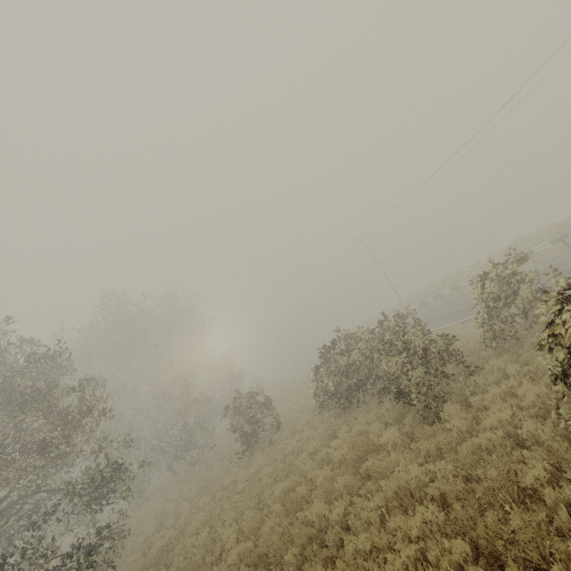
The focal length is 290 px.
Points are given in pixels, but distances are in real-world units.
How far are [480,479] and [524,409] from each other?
6.41ft

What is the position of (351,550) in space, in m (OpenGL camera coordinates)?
(1.28, -5.13, -5.52)

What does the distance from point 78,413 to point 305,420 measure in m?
10.9

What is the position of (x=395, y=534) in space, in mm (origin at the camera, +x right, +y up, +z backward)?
(2180, -4934, -5648)

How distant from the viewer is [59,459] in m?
10.4

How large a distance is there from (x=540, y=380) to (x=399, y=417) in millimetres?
4265

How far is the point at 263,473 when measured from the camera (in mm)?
12273

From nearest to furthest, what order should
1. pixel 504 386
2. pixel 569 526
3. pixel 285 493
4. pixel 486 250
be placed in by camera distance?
pixel 569 526, pixel 504 386, pixel 285 493, pixel 486 250

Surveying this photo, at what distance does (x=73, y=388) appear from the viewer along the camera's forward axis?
953cm

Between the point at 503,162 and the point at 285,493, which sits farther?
the point at 503,162

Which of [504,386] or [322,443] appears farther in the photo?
[322,443]

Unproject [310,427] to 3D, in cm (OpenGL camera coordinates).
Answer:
(127, -738, -1480)

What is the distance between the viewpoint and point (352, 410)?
13438 millimetres

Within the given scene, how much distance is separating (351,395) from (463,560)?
30.0 ft

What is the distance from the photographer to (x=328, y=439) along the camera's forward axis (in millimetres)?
11531

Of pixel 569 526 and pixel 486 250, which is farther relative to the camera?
pixel 486 250

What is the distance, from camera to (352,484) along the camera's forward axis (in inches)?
310

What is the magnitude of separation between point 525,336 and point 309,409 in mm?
12235

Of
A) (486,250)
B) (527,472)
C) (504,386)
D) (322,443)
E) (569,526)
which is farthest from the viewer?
(486,250)

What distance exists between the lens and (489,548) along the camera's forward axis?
13.4 ft

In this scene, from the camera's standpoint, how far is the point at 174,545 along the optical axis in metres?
11.6

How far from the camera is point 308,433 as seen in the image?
14.1 m
